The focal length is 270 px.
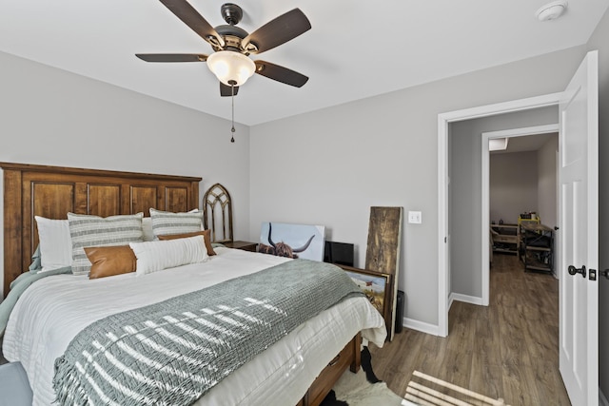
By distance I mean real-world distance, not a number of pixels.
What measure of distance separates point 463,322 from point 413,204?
4.63ft

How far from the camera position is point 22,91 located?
7.25ft

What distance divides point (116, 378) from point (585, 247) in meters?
2.27

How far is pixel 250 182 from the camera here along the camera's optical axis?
4.23 metres

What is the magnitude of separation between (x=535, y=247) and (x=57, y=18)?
669 centimetres

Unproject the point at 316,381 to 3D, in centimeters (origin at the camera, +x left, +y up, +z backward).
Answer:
(-7, -107, -161)

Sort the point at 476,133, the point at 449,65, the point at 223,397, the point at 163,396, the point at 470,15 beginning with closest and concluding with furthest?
the point at 163,396 → the point at 223,397 → the point at 470,15 → the point at 449,65 → the point at 476,133

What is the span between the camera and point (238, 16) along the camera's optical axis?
5.36 ft

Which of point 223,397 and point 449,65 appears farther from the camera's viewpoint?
point 449,65

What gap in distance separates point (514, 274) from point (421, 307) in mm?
3059

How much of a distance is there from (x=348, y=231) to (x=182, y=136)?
2351 millimetres

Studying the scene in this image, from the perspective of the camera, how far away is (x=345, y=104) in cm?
325

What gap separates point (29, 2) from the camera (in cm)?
161

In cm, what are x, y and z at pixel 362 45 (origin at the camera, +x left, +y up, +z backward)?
(-44, 120, -205)

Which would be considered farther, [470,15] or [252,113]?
[252,113]

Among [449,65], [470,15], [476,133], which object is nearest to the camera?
[470,15]

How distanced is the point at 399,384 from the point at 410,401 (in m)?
0.18

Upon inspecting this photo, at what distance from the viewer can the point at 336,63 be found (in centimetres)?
232

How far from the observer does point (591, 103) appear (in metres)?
1.42

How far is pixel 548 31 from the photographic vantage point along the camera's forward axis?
1896mm

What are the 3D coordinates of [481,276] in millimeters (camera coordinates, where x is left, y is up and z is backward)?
(-2246, -932, -3439)

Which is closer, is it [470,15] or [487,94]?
[470,15]

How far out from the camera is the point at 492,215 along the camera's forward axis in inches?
269
